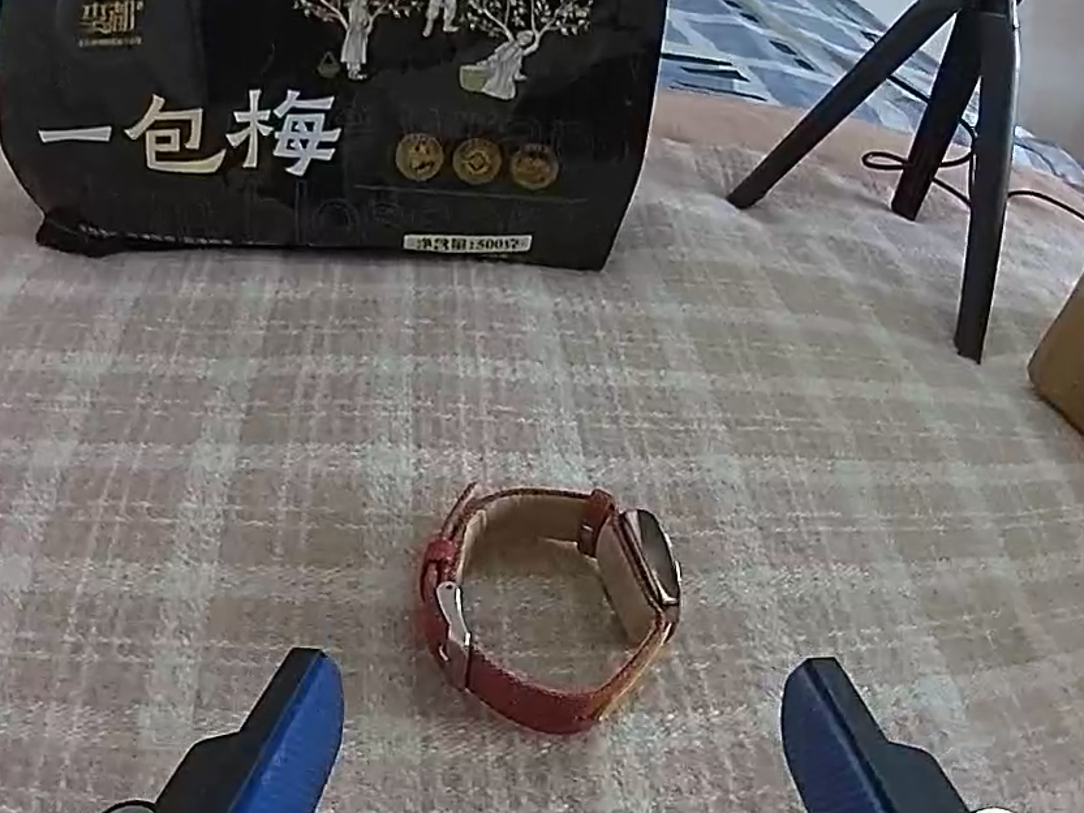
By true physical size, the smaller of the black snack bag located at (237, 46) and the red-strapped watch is the red-strapped watch.
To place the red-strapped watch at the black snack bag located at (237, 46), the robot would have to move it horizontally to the left in the image.
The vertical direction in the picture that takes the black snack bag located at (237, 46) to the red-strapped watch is down.
